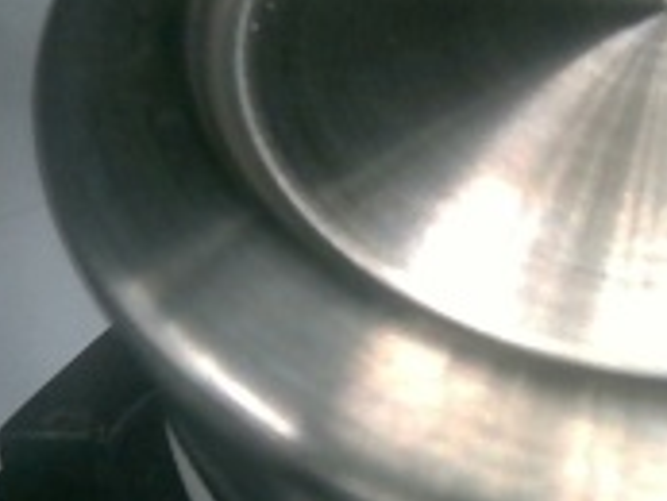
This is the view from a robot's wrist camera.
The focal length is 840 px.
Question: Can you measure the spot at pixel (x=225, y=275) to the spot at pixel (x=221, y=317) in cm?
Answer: 0.4 cm.

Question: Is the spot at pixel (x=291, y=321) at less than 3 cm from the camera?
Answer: No.

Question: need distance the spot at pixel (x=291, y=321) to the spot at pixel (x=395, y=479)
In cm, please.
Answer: 1.5 cm.

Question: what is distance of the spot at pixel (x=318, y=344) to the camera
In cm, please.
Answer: 6.3 cm.

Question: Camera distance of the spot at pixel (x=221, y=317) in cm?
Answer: 6.5 cm.

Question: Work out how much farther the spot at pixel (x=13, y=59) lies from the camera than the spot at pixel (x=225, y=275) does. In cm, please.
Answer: 23.1 cm.

